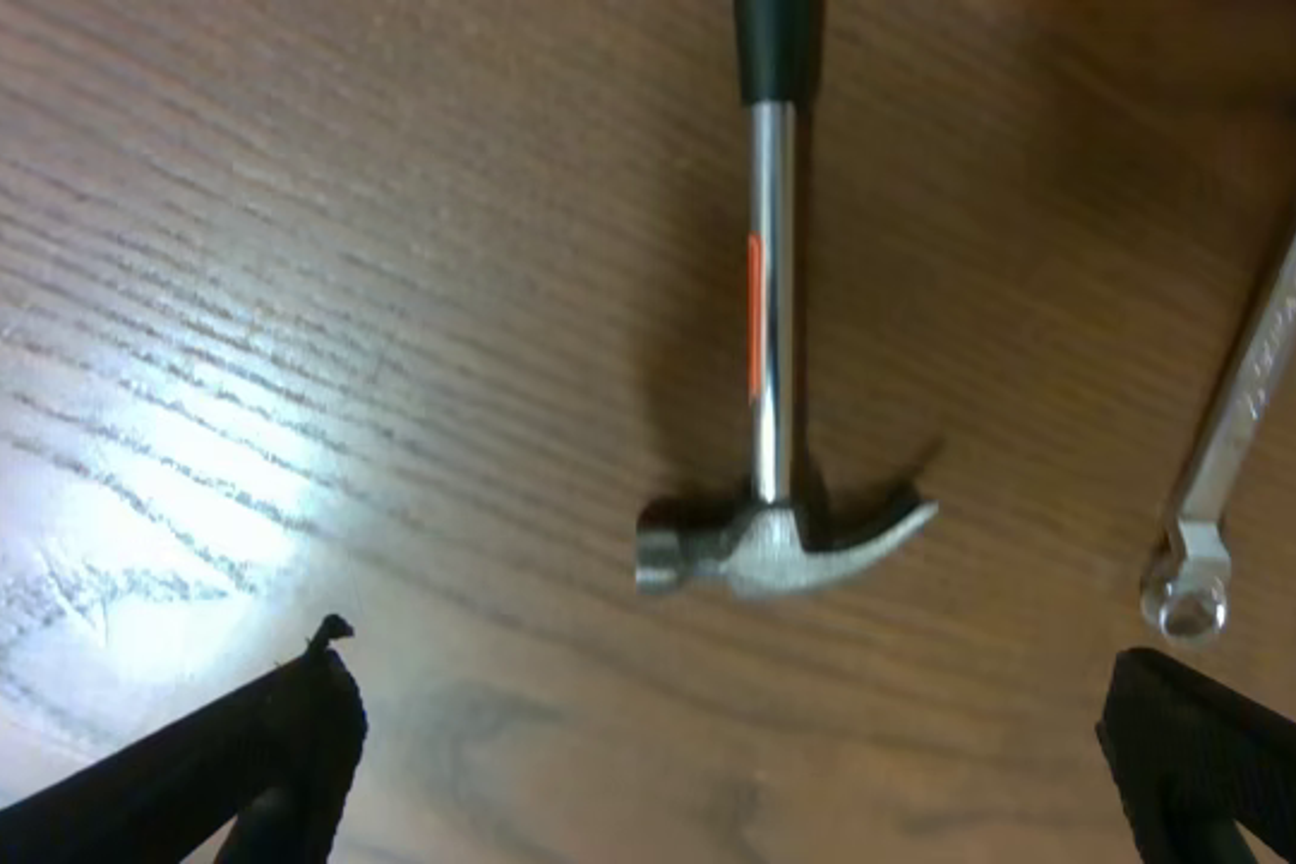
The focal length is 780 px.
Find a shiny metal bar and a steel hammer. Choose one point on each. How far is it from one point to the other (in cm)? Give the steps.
Shiny metal bar: at (771, 238), depth ≈ 15.6 cm
Steel hammer: at (771, 548), depth ≈ 16.6 cm
Gap across the image ≈ 6.4 cm
Depth gap = 16.6 − 15.6 = 1.0 cm
Total distance = √(gap across the image² + depth gap²) = √(6.4² + 1.0²) = 6.5 cm
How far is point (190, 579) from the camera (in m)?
0.166
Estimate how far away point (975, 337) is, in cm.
17.6
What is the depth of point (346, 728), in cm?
9.5
